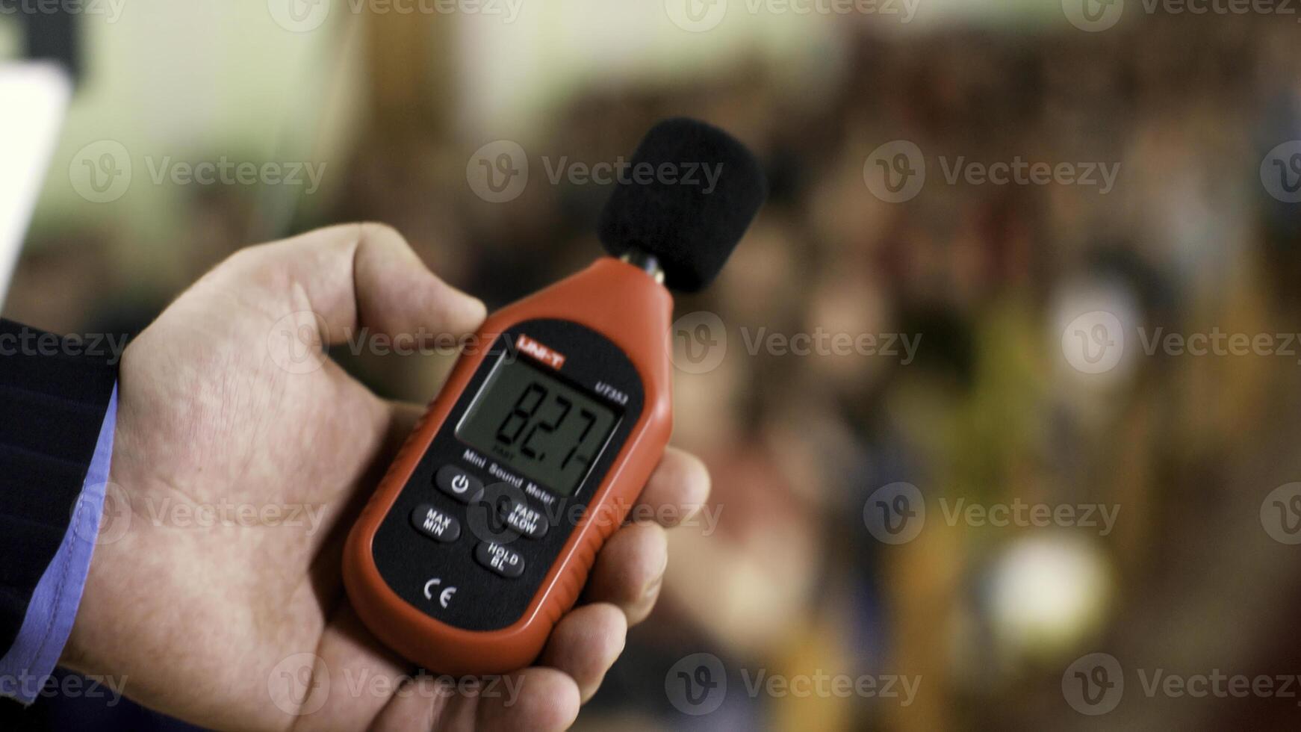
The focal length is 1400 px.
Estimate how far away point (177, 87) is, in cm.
50.3
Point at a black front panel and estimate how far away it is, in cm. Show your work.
Location: (508, 473)
Endpoints: (423, 609), (597, 333)
Apparent span = sqrt((597 - 423)^2 + (609 - 333)^2) = 326 px
True span ≈ 8.4 cm
Distance from the camera = focal length * true span / apparent span = 1400 * 8.4 / 326 = 36.1 cm
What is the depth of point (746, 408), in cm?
53.2
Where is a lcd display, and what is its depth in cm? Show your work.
Location: (538, 426)
Endpoints: (475, 396), (600, 454)
Apparent span = sqrt((600 - 475)^2 + (454 - 396)^2) = 138 px
True span ≈ 3.6 cm
Distance from the camera = focal length * true span / apparent span = 1400 * 3.6 / 138 = 36.5 cm
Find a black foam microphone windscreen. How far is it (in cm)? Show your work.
Location: (685, 200)
Endpoints: (650, 254), (727, 134)
Apparent span = sqrt((727 - 650)^2 + (254 - 134)^2) = 143 px
True span ≈ 3.8 cm
Distance from the camera = focal length * true span / apparent span = 1400 * 3.8 / 143 = 37.2 cm
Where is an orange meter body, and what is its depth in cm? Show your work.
Location: (519, 472)
Endpoints: (406, 656), (644, 273)
Apparent span = sqrt((644 - 406)^2 + (656 - 273)^2) = 451 px
True span ≈ 11.6 cm
Distance from the camera = focal length * true span / apparent span = 1400 * 11.6 / 451 = 36.0 cm
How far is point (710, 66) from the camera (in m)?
0.554
